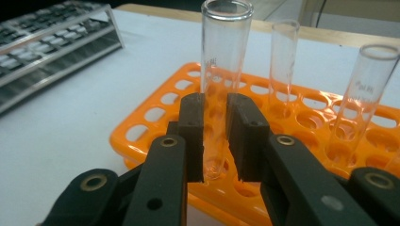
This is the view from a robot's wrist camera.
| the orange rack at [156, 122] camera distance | 0.163m |
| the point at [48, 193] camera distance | 0.181m |
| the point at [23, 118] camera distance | 0.257m |
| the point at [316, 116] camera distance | 0.154m |
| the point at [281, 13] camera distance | 2.230m |
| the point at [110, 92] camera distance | 0.282m |
